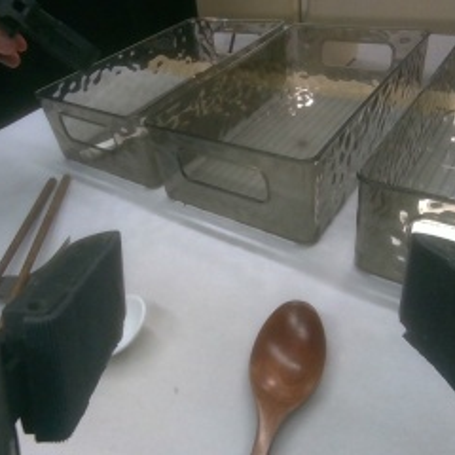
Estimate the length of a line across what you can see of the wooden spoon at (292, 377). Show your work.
Real size: about 3.9 cm
Edges: (249, 377), (321, 377)
Apparent size = 321 - 249 = 72 px
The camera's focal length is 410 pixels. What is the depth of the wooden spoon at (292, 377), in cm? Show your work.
Depth = focal length * real size / apparent size = 410 * 3.9 / 72 = 22.2 cm
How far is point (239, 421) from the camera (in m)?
0.22
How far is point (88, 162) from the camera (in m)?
0.44
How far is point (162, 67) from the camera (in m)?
0.55
